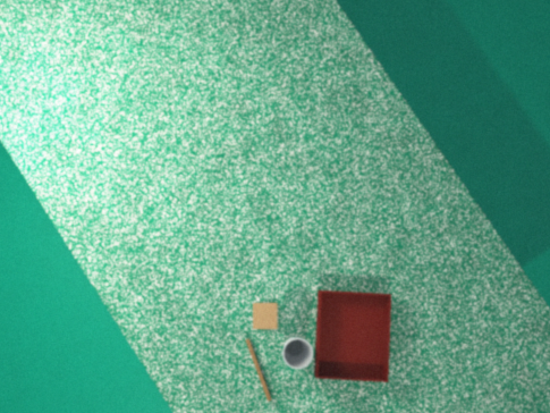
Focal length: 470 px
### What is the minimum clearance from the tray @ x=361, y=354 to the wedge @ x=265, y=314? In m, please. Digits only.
0.092

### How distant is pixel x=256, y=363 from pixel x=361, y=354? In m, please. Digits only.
0.247

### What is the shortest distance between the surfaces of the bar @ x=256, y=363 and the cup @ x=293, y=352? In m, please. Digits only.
0.068

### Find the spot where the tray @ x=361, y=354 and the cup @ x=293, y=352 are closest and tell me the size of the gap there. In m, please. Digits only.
0.023

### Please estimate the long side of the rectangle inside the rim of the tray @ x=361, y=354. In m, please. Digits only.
0.192

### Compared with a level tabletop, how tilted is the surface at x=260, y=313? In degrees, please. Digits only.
11

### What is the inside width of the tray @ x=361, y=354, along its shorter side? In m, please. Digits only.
0.157

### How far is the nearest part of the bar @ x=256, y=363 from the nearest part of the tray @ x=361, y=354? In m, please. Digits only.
0.114

